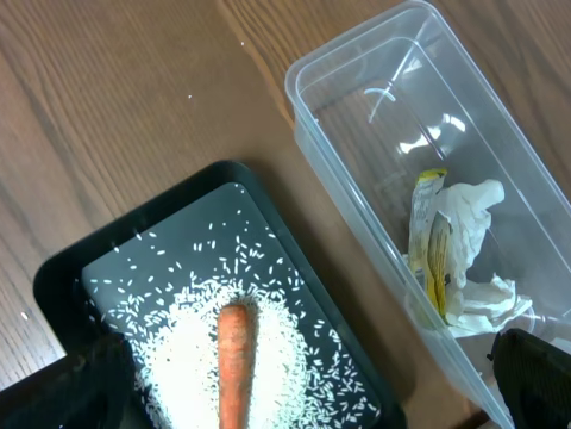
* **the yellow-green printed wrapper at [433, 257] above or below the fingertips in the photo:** above
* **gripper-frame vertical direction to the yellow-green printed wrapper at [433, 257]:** down
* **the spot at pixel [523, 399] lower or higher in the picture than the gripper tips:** lower
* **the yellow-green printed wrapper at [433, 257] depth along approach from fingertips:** 7.2in
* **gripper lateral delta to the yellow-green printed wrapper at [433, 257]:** right by 3.8in
